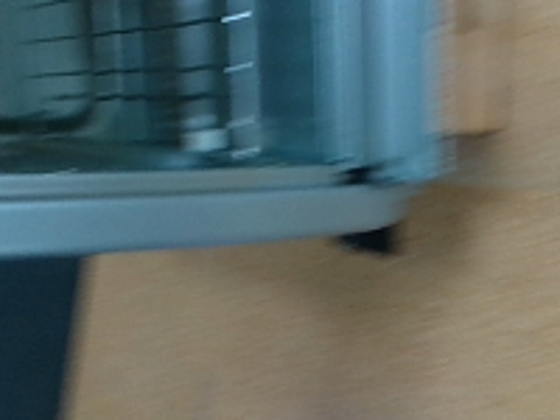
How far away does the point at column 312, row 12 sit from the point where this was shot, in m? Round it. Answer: 0.35 meters
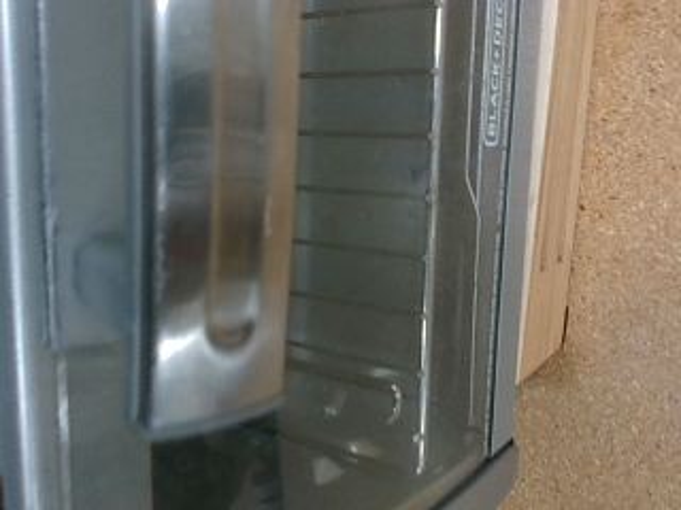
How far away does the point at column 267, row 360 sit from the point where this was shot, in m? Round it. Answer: 0.09 meters
